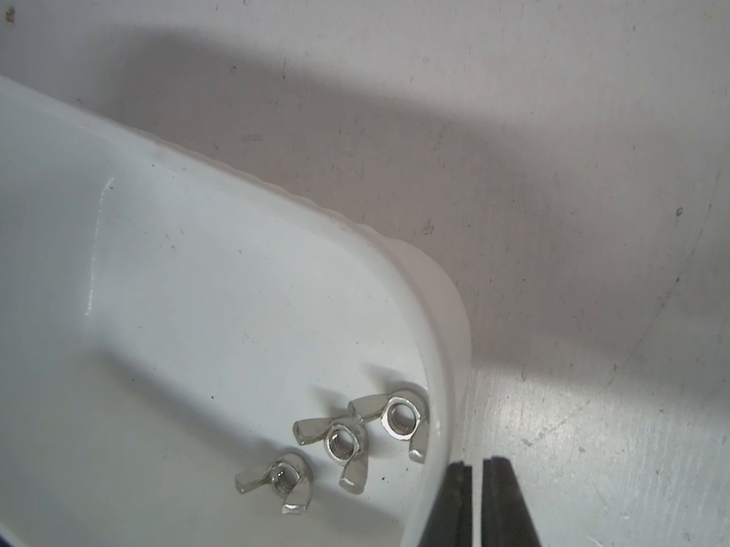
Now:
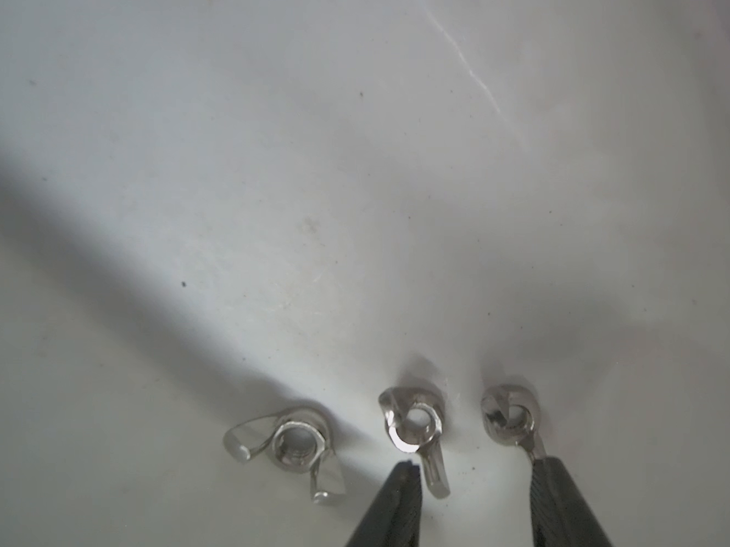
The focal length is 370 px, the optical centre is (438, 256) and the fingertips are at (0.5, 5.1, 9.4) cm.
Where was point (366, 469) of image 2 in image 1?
[329, 486]
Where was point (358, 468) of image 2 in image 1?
[324, 486]
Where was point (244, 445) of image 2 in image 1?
[240, 483]
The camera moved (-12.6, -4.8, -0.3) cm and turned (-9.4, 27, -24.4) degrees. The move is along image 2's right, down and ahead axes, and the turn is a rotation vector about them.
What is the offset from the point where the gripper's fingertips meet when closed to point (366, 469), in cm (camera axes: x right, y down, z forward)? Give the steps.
In image 1: (329, 486)
Lens distortion: small
Corrected for the turn = (329, 486) rotated by (9.4, -27, 24.4) degrees = (3, 353)
Disparity in x = 3 - 366 = -363 px
Pixels from centre = 3 - 438 = -435 px
Depth = (focal length * move right - pixels from centre * move ahead) / disparity = (370 * (-12.6) - (-435) * (-0.3)) / (-363) = (-4662 - 130.5) / (-363) = -4792.5 / (-363) = 13.2 cm
Right of the camera: about -2.6 cm
Down from the camera: about 7.1 cm
From the fingertips = (right, down, depth) - fingertips = (-2.6, 7.1, 13.2) - (0.5, 5.1, 9.4) = (-3.1, 2.0, 3.8) cm
Between the fingers? no
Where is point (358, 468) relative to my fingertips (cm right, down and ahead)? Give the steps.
In image 1: (324, 486)
Lens distortion: small
Corrected for the turn = (324, 486) rotated by (9.4, -27, 24.4) degrees = (-5, 352)
Disparity in x = -5 - 358 = -363 px
Pixels from centre = -5 - 438 = -443 px
Depth = (focal length * move right - pixels from centre * move ahead) / disparity = (370 * (-12.6) - (-443) * (-0.3)) / (-363) = (-4662 - 132.9) / (-363) = -4794.9 / (-363) = 13.2 cm
Right of the camera: about -2.9 cm
Down from the camera: about 7.1 cm
From the fingertips = (right, down, depth) - fingertips = (-2.9, 7.1, 13.2) - (0.5, 5.1, 9.4) = (-3.4, 2.0, 3.8) cm
Between the fingers? no
